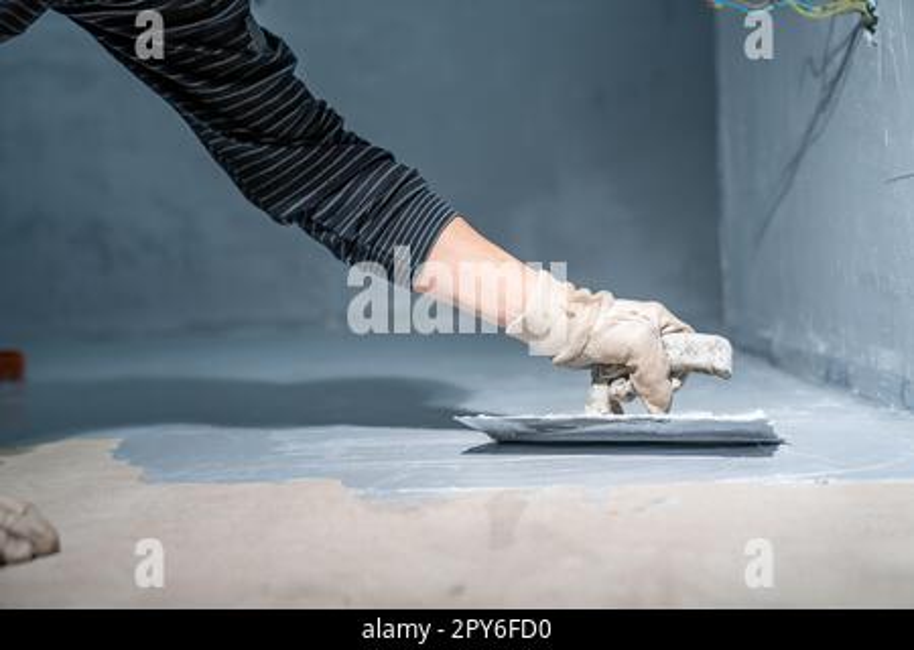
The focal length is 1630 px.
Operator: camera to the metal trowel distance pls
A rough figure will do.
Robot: 1.4 m
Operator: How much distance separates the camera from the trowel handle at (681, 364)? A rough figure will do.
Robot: 1.5 m
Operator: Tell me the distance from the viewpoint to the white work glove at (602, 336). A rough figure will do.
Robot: 1.5 m
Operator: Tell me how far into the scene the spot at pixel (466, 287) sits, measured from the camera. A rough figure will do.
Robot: 1.5 m
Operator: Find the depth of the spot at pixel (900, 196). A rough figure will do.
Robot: 1.7 m
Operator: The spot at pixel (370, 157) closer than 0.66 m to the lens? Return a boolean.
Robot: false
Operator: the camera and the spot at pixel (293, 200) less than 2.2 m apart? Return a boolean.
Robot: true
